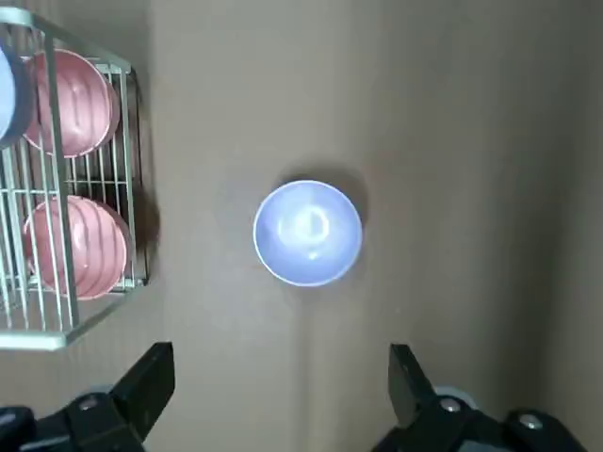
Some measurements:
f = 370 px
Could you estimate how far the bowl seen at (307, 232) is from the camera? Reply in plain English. The range from the camera to the bowl seen at (307, 232) is 51.0 cm.
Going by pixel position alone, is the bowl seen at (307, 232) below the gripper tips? No.
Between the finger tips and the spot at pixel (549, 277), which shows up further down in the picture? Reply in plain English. In the picture, the finger tips appear further down.
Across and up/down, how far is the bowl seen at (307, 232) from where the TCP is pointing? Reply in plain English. The sideways and vertical offset from the gripper's axis to the bowl seen at (307, 232) is 0.8 cm to the right and 0.4 cm up.
